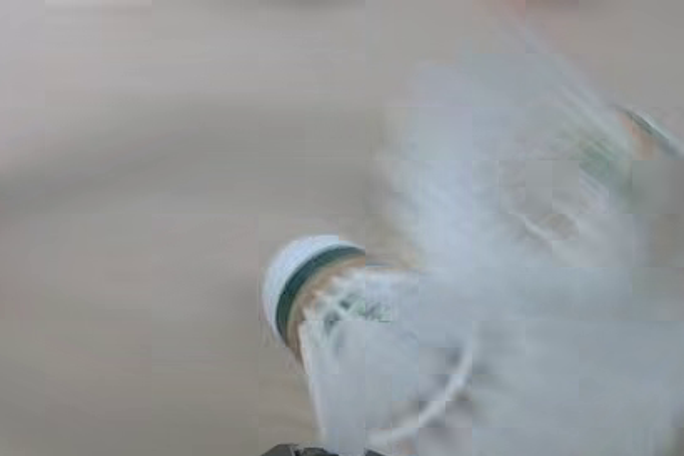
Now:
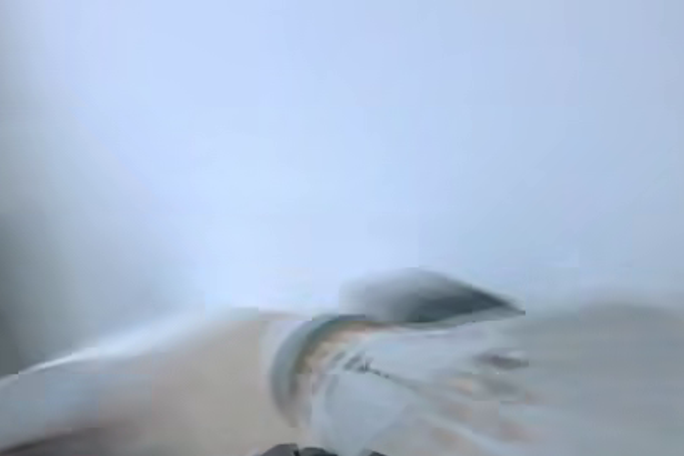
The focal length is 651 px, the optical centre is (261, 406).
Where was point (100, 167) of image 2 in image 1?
out of view
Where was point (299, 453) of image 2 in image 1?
on the gripper
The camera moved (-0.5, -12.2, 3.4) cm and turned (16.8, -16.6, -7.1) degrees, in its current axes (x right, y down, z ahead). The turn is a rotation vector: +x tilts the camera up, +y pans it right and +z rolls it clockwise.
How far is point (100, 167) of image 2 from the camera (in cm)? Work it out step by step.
Match in image 1: out of view, so can't triangulate
Depth by eye ≈ 86.7 cm
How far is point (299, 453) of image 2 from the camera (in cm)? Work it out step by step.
Match in image 1: it moves with the camera, so can't triangulate
Depth by eye ≈ 8.4 cm
